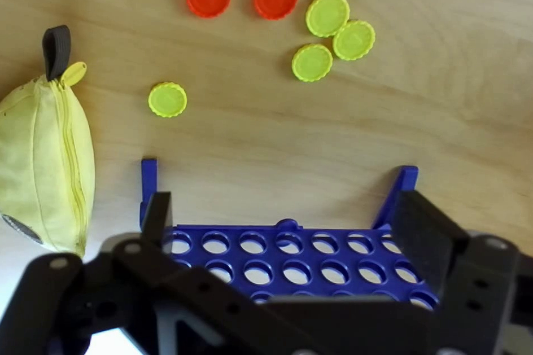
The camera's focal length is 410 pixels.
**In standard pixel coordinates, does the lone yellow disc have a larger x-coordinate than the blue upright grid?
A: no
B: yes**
A

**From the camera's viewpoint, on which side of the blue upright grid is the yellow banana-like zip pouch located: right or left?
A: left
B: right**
A

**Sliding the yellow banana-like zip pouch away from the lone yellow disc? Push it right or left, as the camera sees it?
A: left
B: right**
A

